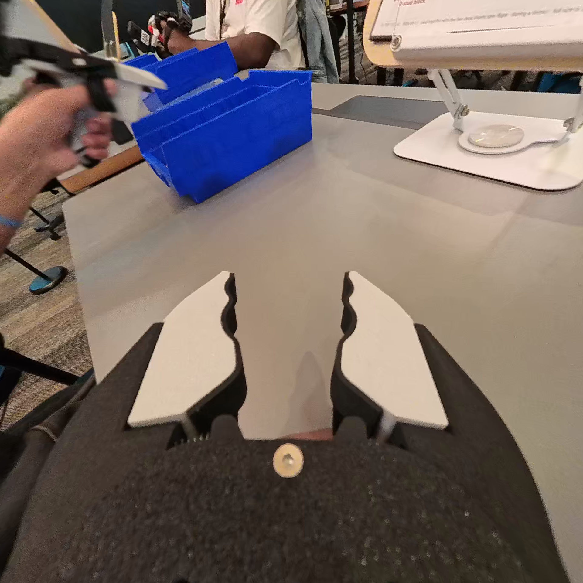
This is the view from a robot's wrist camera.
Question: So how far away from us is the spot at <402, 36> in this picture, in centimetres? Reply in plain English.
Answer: Seen from the camera, the spot at <402, 36> lies at a depth of 26.6 centimetres.

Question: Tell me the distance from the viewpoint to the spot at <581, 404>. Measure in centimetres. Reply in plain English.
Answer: Looking through the camera, the spot at <581, 404> is about 15.3 centimetres away.

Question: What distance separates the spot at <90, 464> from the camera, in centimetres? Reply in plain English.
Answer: Looking through the camera, the spot at <90, 464> is about 5.2 centimetres away.

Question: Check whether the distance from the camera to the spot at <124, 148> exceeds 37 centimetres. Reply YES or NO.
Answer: YES

